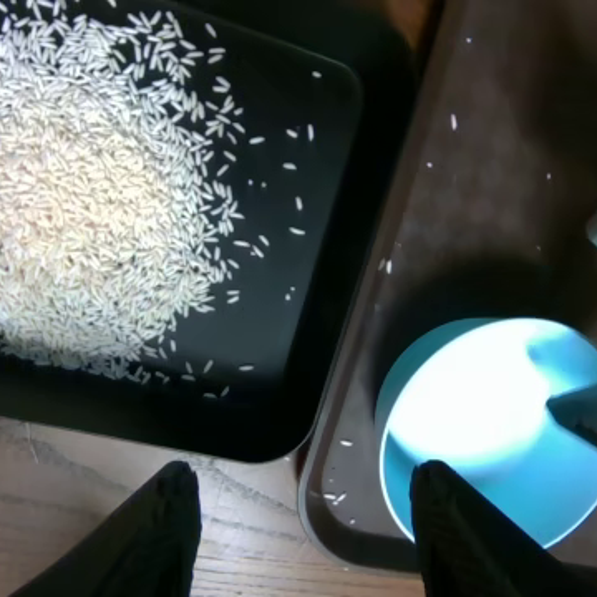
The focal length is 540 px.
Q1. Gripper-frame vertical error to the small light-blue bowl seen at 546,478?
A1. down 13.3 centimeters

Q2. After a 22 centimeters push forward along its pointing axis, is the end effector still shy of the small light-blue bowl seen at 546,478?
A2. no

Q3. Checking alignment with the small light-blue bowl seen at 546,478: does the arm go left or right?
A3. right

